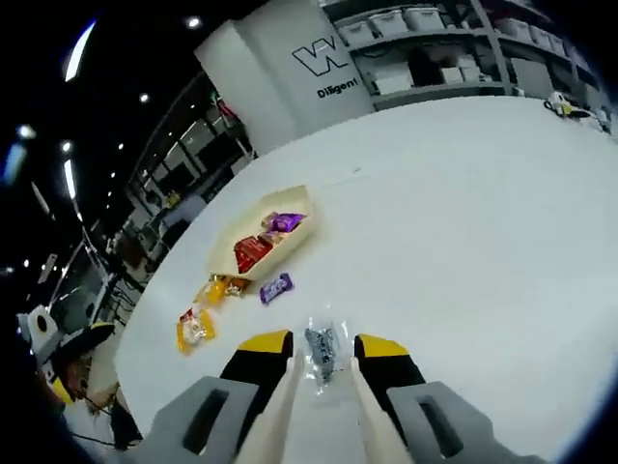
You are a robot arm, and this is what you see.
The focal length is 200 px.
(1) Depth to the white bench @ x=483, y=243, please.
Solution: 158 millimeters
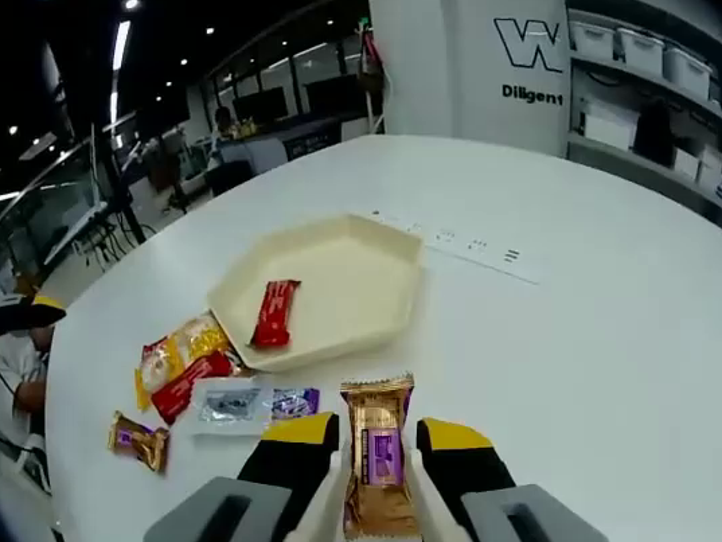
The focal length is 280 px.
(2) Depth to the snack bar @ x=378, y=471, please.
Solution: 107 millimeters
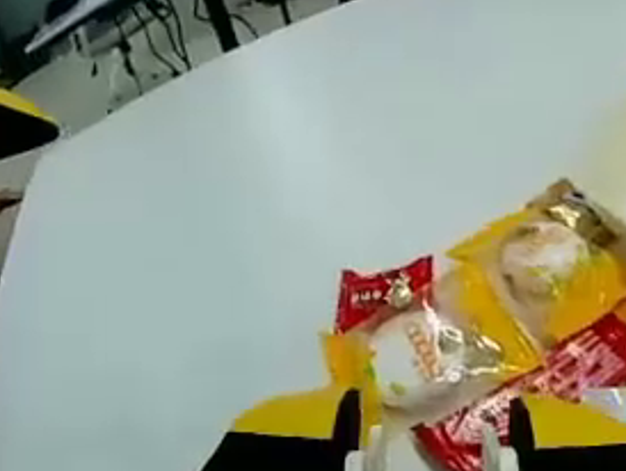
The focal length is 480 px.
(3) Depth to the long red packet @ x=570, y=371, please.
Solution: 140 millimeters
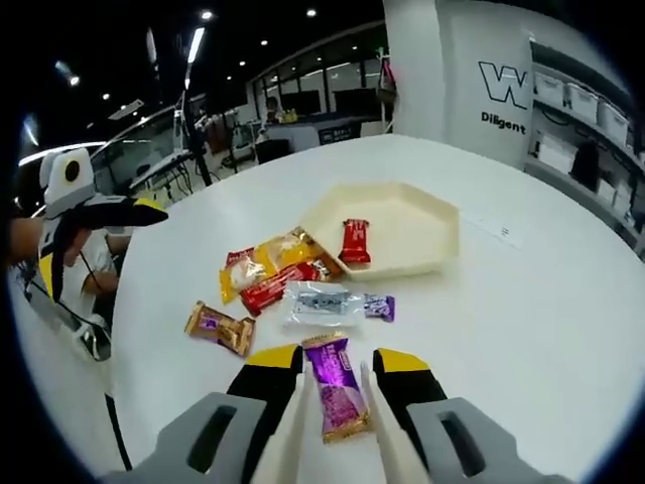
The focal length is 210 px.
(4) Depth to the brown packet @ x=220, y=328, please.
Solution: 170 millimeters
